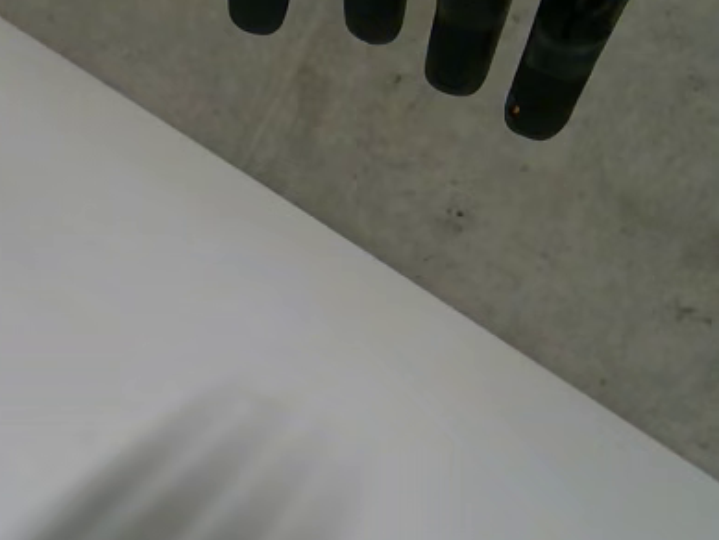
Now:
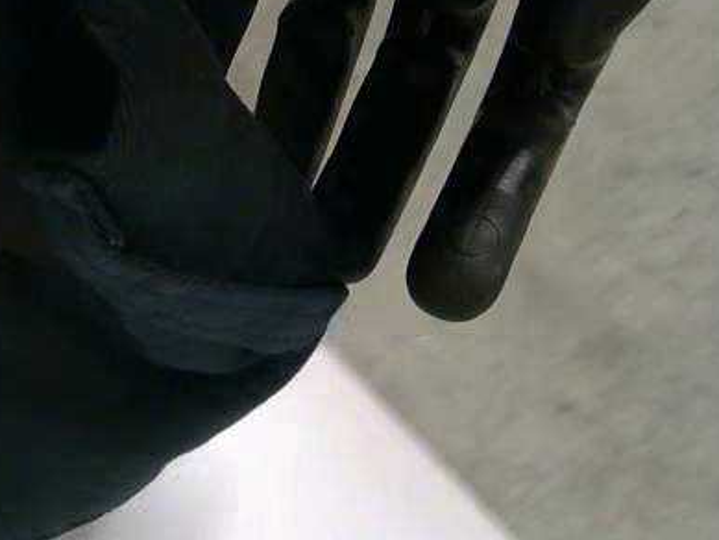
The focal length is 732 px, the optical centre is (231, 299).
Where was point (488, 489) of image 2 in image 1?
[625, 399]
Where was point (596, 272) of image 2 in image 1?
[687, 183]
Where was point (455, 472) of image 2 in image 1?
[591, 390]
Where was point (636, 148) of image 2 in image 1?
[703, 61]
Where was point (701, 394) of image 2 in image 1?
out of view
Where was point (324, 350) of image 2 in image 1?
hidden
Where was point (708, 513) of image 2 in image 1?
out of view
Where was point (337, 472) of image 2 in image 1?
[482, 412]
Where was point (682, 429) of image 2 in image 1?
out of view
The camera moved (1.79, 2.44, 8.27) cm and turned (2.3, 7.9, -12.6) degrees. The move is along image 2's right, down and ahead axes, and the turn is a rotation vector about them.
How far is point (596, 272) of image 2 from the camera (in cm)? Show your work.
In image 1: (687, 183)
Lens distortion: small
Corrected for the turn = (687, 183) rotated by (-2.3, -7.9, 12.6) degrees = (567, 304)
Shift in y = 304 − 272 = 32 px
Pixels from centre = 304 − 299 = 5 px
Depth = (focal length × move down − pixels from centre × move ahead) ÷ shift = (732 × 2.44 − 5 × 8.27) ÷ 32 = (1786.08 − 41.35) ÷ 32 = 1744.73 ÷ 32 = 54.5 cm
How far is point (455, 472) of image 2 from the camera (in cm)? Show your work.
In image 1: (591, 390)
Lens distortion: small
Corrected for the turn = (591, 390) rotated by (-2.3, -7.9, 12.6) degrees = (446, 477)
Shift in x = 446 − 455 = -9 px, too small to triangulate
Depth by eye ≈ 60.7 cm
